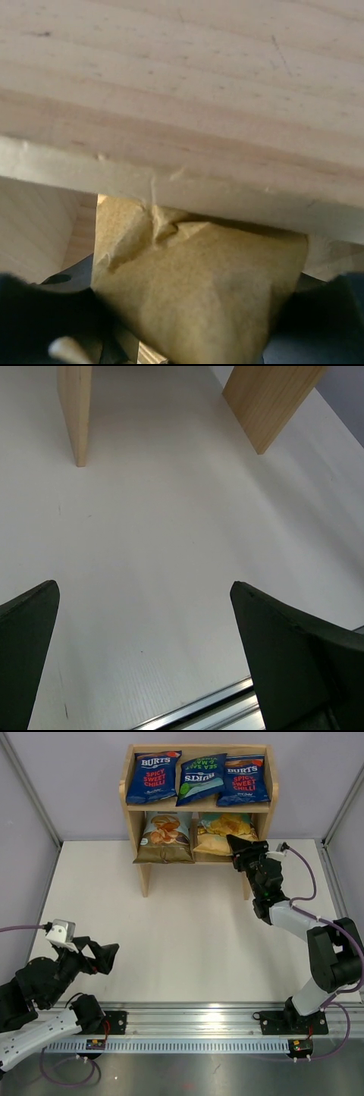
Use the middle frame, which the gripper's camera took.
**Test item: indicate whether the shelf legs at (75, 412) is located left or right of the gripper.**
Left

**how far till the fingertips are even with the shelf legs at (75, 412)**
355 mm

